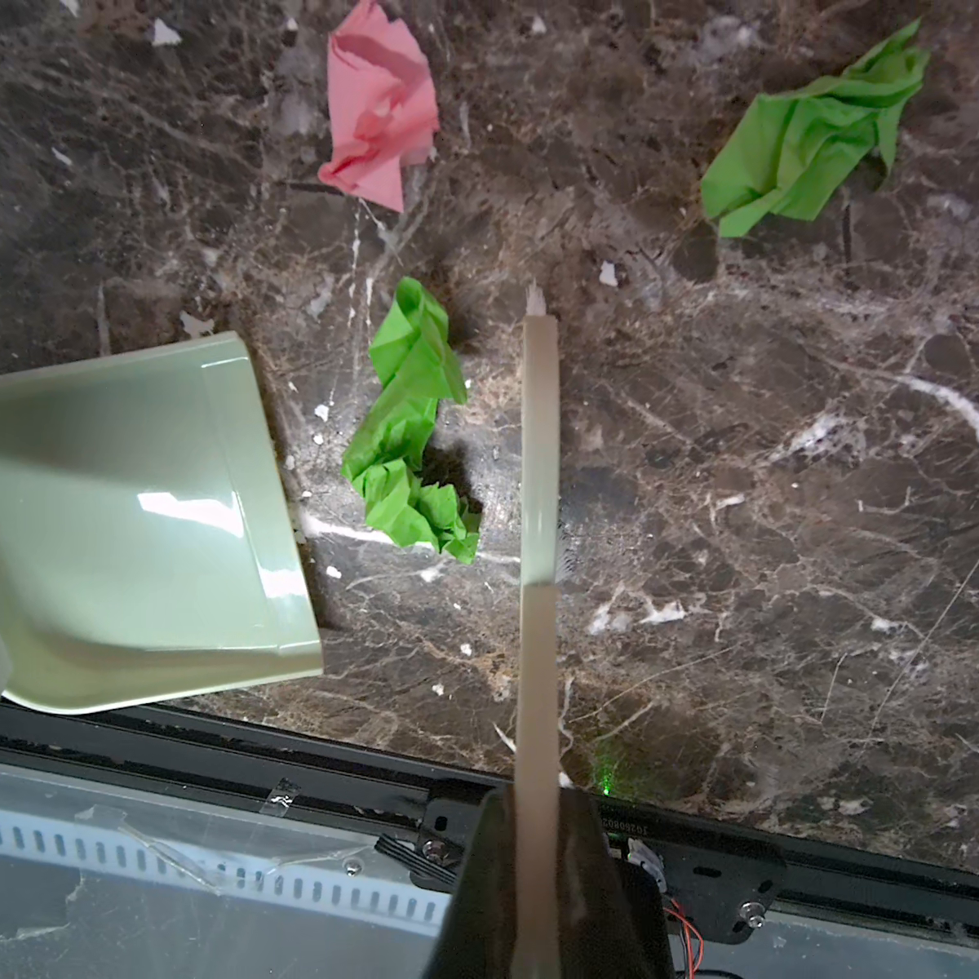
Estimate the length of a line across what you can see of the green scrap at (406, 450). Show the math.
Real size: about 8.2 cm
Opposite edges: (392, 306), (416, 544)
Size in pixels = sqrt((416 - 392)^2 + (544 - 306)^2) = 239 px
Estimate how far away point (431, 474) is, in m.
0.220
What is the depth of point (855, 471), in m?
0.215
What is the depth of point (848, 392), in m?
0.203
